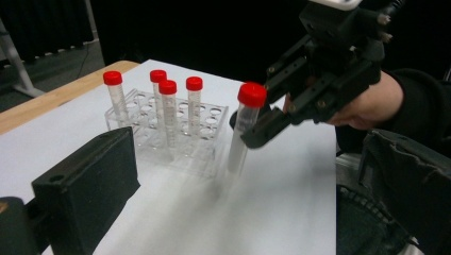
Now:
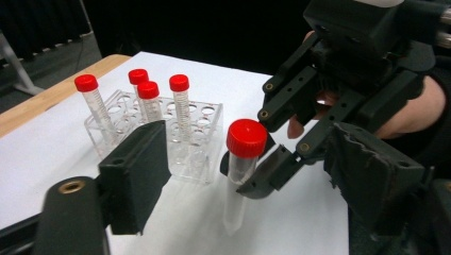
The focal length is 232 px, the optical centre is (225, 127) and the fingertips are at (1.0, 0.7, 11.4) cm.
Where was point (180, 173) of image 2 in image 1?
[187, 166]
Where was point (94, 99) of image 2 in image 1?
[117, 92]
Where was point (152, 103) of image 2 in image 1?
[169, 100]
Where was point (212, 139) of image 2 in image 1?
[218, 137]
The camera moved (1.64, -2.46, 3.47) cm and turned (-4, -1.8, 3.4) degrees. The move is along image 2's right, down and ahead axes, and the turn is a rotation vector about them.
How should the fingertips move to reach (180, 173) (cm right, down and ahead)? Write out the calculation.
Match in image 1: (187, 166)
Lens distortion: small
With the camera's turn undone = (187, 166) rotated by (4, 1.8, -3.4) degrees = (197, 151)
Shift in y = 151 - 173 = -22 px
Pixels from centre = 151 - 127 = 24 px
Depth = (focal length * move down - pixels from centre * move ahead) / shift = (232 * (-2.46) - 24 * 3.47) / (-22) = (-570.72 - 83.28) / (-22) = -654 / (-22) = 29.7 cm
Right of the camera = (x - centre x) * depth / focal length = (180 - 225) * 29.7 / 232 = -5.8 cm
Down from the camera = (y - centre y) * depth / focal length = (173 - 127) * 29.7 / 232 = 5.9 cm
Offset = (right, down, depth) - fingertips = (-5.8, 5.9, 29.7) - (1.0, 0.7, 11.4) = (-6.8, 5.2, 18.3) cm
Would the fingertips close on that exact spot? no
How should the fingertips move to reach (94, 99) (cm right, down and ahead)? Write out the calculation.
Match in image 1: (117, 92)
Lens distortion: small
With the camera's turn undone = (117, 92) rotated by (4, 1.8, -3.4) degrees = (122, 82)
Shift in x = 122 - 94 = 28 px
Pixels from centre = 122 - 225 = -103 px
Depth = (focal length * move right - pixels from centre * move ahead) / shift = (232 * 1.64 - (-103) * 3.47) / 28 = (380.48 - (-357.41)) / 28 = 737.89 / 28 = 26.4 cm
Right of the camera: about -15.1 cm
Down from the camera: about -3.3 cm
Offset = (right, down, depth) - fingertips = (-15.1, -3.3, 26.4) - (1.0, 0.7, 11.4) = (-16.1, -4.0, 15.0) cm
Would the fingertips close on that exact spot? no
